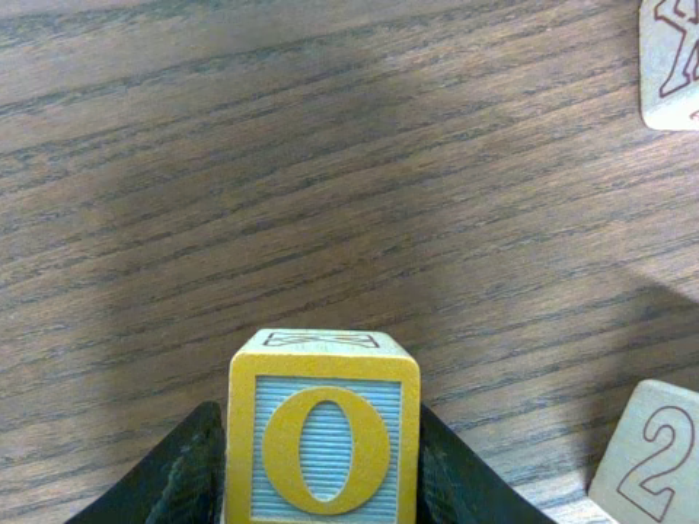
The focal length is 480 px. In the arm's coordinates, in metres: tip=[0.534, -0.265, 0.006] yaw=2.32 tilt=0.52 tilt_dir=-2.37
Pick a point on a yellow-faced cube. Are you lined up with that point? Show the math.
Yellow-faced cube: pixel (324, 384)
Where the gripper would land: (301, 430)
Gap right in the picture ≈ 0.004 m
Gap up in the picture ≈ 0.013 m
Picture right, in the arm's axes = (cos(yaw), sin(yaw)) = (cos(2.32), sin(2.32)) = (-0.681, 0.732)
Picture up, in the arm's axes = (-sin(yaw), cos(yaw)) = (-0.732, -0.681)
Move = gap right × picture right + gap up × picture up = 0.004 × (-0.681, 0.732) + 0.013 × (-0.732, -0.681) = (-0.012, -0.006) m
New position = tip + move = (0.534, -0.265) + (-0.012, -0.006) = (0.522, -0.271) m
Distance to move = √((-0.012)² + (-0.006)²) = 0.013 m
Lined up (within 0.02 m)? 0.013 < 0.02, so yes
